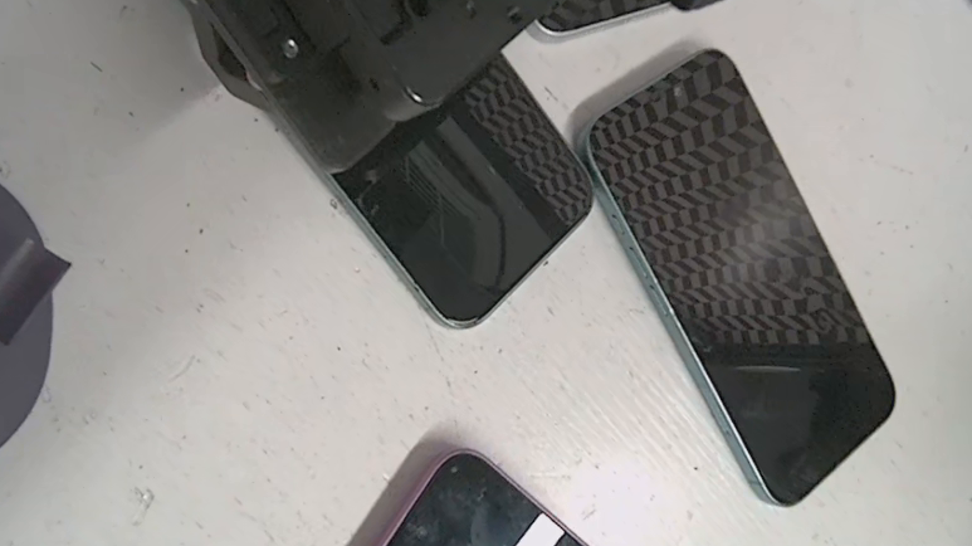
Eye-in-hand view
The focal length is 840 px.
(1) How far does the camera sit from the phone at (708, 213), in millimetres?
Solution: 298 mm.
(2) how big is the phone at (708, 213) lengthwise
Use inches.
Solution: It comes to about 5.6 in.
